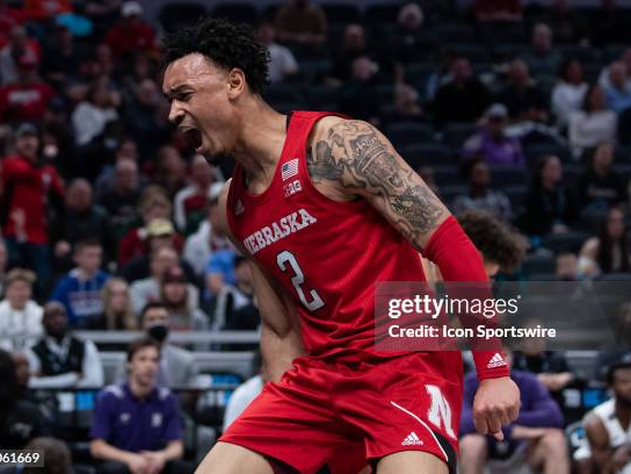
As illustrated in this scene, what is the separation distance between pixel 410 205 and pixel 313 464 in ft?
3.05

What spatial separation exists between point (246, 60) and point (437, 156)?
8889 millimetres

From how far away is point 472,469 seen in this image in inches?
304

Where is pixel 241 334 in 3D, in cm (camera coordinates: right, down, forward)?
(-52, 69, 890)

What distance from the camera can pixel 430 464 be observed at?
383 centimetres

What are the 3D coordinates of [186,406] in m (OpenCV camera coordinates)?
(-0.89, 1.16, 8.61)

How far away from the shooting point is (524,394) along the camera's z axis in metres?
7.99

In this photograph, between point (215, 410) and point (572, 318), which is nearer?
point (572, 318)

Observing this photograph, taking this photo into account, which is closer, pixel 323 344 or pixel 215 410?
pixel 323 344

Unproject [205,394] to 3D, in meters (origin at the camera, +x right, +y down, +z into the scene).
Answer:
(-0.74, 1.07, 8.49)

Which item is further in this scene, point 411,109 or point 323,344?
point 411,109

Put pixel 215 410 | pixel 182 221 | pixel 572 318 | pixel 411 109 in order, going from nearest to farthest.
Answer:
pixel 572 318, pixel 215 410, pixel 182 221, pixel 411 109

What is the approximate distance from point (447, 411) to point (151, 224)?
6806 millimetres

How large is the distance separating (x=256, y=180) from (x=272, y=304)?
0.48m

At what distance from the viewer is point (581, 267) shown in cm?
1095

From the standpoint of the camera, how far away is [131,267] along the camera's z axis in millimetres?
10205

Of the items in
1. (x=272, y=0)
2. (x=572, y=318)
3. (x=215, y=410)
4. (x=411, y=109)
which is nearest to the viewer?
(x=572, y=318)

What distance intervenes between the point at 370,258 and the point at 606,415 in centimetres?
451

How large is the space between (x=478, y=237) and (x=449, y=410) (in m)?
1.33

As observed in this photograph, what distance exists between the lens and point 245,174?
426cm

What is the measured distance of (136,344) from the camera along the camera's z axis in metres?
8.03

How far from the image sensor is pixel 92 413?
8448 mm

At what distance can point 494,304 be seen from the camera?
12.8 feet
